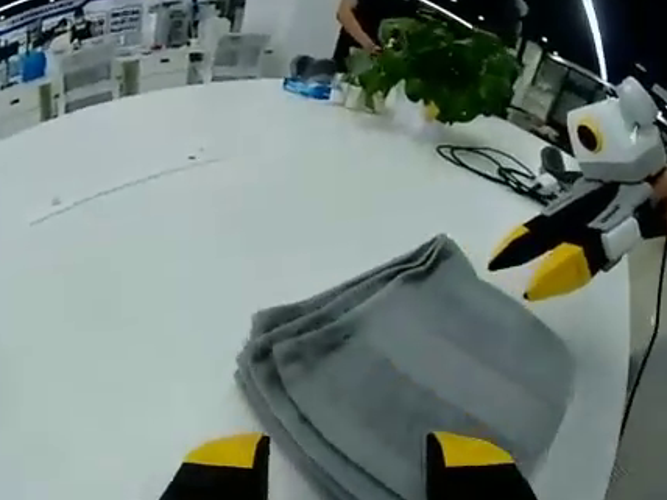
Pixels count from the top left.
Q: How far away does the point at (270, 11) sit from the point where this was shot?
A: Roughly 106.9 in.
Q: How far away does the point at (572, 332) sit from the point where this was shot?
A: Roughly 10.8 in.
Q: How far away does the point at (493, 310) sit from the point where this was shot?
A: Roughly 8.3 in.
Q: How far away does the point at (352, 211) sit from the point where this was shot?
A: Roughly 14.7 in.
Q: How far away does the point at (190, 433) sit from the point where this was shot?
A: Roughly 6.0 in.
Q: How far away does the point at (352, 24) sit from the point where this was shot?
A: Roughly 52.7 in.
